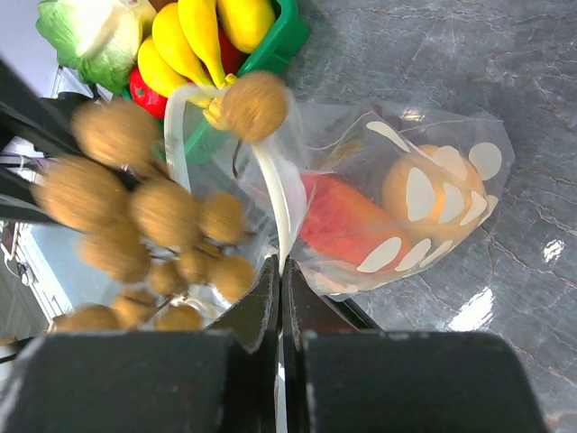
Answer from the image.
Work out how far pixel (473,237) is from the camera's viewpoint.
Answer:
Roughly 0.307 meters from the viewpoint.
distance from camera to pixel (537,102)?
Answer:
It's about 0.275 meters away.
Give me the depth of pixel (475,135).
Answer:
Looks like 0.300 meters.
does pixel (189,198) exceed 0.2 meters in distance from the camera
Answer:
No
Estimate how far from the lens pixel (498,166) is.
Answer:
About 0.291 meters from the camera.
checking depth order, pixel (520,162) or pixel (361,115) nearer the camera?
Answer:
Pixel (520,162) is closer to the camera.
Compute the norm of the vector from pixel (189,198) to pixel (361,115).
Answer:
0.252 meters or so.
